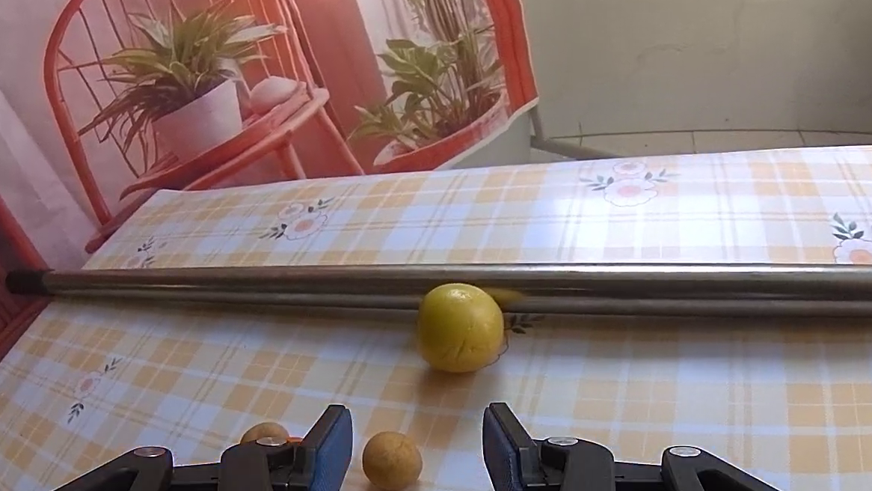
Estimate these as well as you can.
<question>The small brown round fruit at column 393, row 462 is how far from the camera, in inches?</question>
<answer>The camera is 9.5 in from the small brown round fruit at column 393, row 462.</answer>
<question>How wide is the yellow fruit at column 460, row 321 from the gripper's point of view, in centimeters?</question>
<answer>It measures about 4.4 cm.</answer>
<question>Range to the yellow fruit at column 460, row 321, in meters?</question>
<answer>About 0.272 m from the camera.</answer>
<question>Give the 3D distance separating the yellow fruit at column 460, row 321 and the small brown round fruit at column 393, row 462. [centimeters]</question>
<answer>That's roughly 7.6 cm.</answer>
